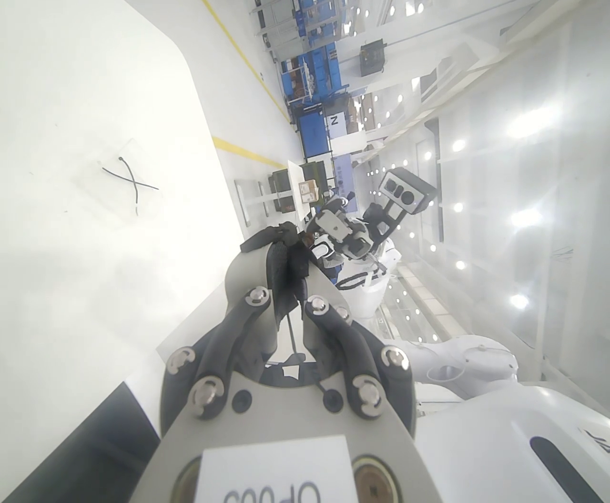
For this image, determine the depth of the spot at pixel (441, 243). Report lengths in meters. Roughly is fine.
Answer:
5.8 meters
From the camera, how far is the spot at pixel (377, 72), in meters? Roughly is fine.
Answer:
4.6 meters
What's the depth of the spot at pixel (188, 248) in this frame, in meters? Roughly is fine.
Answer:
0.5 meters
The spot at pixel (504, 101) to the spot at pixel (188, 248), how far, in meters? Roughly is fine.
Answer:
6.2 meters
Give an estimate of the distance between the spot at pixel (441, 243) and the spot at pixel (483, 93). Report lengths in meters. Roughly is fine.
Answer:
3.4 meters
How much distance separates the camera from the spot at pixel (529, 60), in meters? Roughly is fine.
Answer:
3.6 meters
What's the as-the-crow-flies distance from the spot at pixel (227, 189) to the spot at pixel (377, 72), in meters? Roughly is fine.
Answer:
5.8 meters
